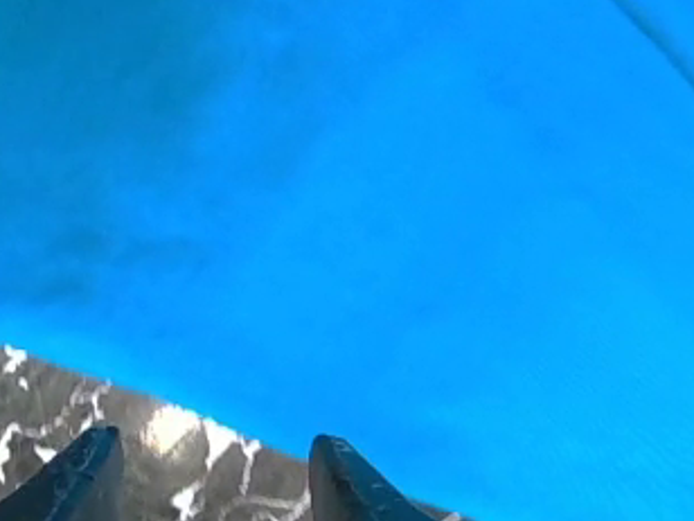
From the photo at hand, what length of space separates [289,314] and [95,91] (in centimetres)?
6.6

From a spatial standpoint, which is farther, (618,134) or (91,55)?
(618,134)

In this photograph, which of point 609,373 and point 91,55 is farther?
point 609,373

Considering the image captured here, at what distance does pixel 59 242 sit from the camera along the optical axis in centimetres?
16.7

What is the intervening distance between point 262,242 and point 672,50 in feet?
0.310

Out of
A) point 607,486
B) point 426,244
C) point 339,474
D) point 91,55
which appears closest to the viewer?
point 339,474

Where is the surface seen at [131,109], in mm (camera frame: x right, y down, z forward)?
(-40, -28, 161)

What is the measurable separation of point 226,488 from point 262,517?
16mm

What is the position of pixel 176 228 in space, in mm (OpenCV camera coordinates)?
(-34, -6, 176)

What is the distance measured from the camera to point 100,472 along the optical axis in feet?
0.374

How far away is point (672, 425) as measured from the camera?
0.261 metres

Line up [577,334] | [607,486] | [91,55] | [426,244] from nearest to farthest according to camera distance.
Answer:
1. [91,55]
2. [426,244]
3. [577,334]
4. [607,486]

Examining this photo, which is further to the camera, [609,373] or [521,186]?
[609,373]

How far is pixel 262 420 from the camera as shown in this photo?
0.684ft

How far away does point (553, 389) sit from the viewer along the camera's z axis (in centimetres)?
23.6

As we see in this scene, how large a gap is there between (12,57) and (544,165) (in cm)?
11.4

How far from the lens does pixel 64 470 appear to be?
0.373 ft

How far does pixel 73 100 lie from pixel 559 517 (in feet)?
0.616

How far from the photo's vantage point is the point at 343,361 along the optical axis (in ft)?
0.682

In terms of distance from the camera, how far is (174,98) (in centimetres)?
16.3

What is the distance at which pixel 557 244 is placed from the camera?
213mm

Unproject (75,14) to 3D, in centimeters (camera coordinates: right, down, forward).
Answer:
(-4.7, -4.2, 15.0)
